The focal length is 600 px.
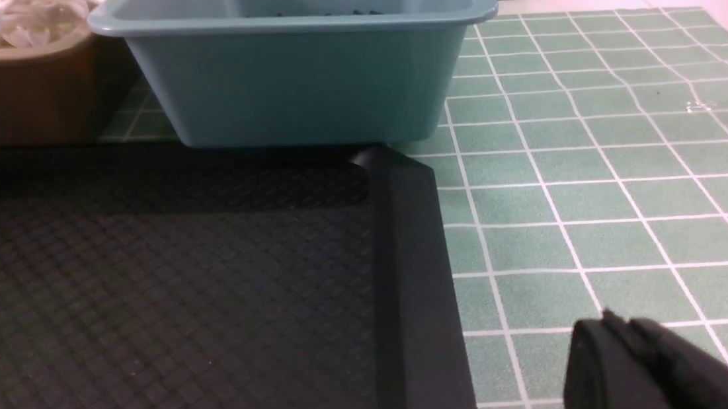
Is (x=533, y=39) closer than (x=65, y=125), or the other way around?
(x=65, y=125)

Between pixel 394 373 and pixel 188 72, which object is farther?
pixel 188 72

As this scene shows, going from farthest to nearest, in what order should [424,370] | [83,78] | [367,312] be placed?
[83,78]
[367,312]
[424,370]

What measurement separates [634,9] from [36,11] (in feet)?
1.76

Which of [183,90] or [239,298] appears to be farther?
[183,90]

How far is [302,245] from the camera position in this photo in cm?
33.2

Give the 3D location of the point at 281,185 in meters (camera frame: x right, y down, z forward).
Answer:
(-0.051, -0.012, 0.377)

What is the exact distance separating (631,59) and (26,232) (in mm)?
476

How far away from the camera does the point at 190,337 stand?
285 mm

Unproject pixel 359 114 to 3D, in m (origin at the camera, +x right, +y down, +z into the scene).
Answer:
(-0.003, -0.056, 0.375)

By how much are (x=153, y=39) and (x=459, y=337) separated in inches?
8.80

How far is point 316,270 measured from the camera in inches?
12.44

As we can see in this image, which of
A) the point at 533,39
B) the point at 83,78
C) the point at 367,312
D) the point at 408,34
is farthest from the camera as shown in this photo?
the point at 533,39

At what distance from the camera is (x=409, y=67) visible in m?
0.34

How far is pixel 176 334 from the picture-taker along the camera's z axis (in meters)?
0.29

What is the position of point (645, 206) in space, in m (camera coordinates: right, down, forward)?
(0.168, 0.001, 0.351)

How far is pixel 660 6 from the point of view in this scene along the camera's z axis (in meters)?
0.62

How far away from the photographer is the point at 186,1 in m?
0.46

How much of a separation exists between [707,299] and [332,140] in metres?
0.23

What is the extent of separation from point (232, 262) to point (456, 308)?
13.0 cm

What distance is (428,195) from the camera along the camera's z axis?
319 millimetres

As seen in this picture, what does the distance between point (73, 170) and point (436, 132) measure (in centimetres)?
24.3

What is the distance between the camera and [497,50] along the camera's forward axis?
0.54 meters
